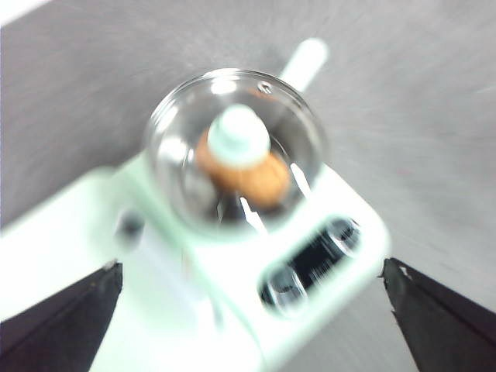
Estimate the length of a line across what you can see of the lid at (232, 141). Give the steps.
True size ≈ 14.6 cm
Edge pixels: (200, 77), (274, 225)
Size in pixels = √((274 - 200)² + (225 - 77)²) = 165 px
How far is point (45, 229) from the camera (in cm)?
32.7
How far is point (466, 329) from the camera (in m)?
0.08
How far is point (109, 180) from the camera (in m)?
0.35
